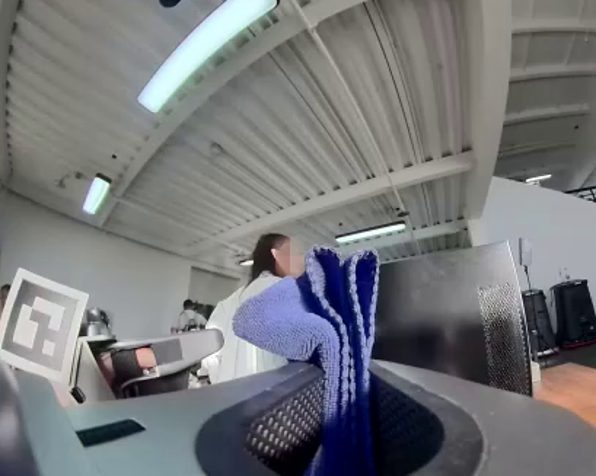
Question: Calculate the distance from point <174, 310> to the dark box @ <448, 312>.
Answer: The vector from point <174, 310> to the dark box @ <448, 312> has a length of 17.3 ft.

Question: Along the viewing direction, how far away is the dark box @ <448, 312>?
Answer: The range from the camera to the dark box @ <448, 312> is 1.0 ft.

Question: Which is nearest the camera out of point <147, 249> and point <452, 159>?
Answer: The nearer to the camera, of point <147, 249> and point <452, 159>, is point <452, 159>.

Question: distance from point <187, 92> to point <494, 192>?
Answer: distance from point <187, 92> to point <494, 192> is roughly 15.6 ft

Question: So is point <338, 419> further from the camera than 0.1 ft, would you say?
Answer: yes

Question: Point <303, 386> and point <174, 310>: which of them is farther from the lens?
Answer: From the camera's viewpoint, the farther of point <303, 386> and point <174, 310> is point <174, 310>.

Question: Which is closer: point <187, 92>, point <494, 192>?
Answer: Between point <187, 92> and point <494, 192>, the lens is nearest to point <187, 92>.

